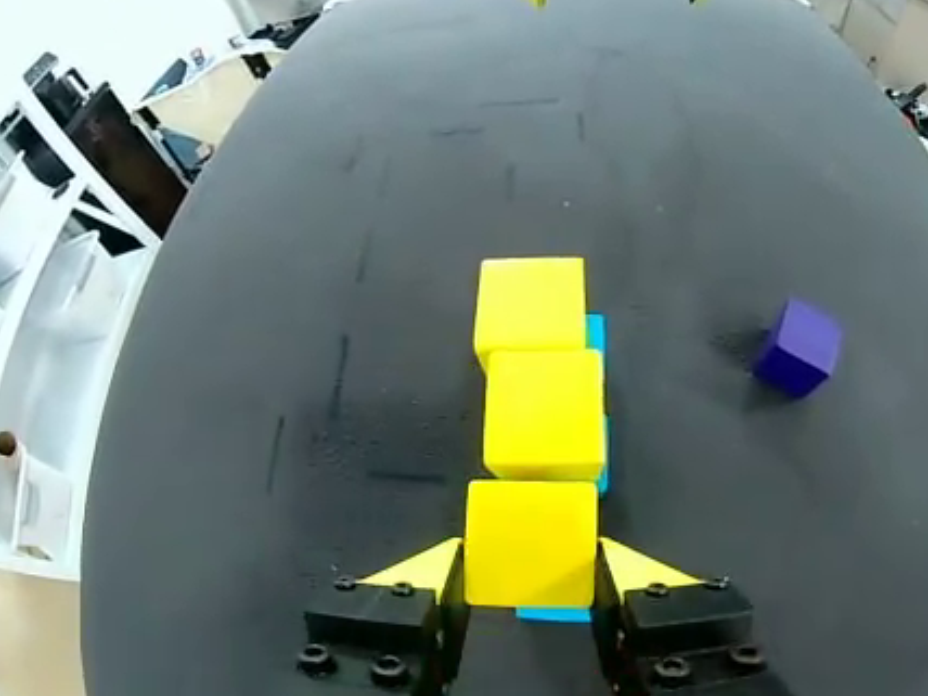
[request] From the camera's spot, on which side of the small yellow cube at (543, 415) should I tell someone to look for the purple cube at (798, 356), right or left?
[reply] right
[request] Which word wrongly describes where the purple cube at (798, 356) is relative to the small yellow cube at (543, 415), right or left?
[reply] left
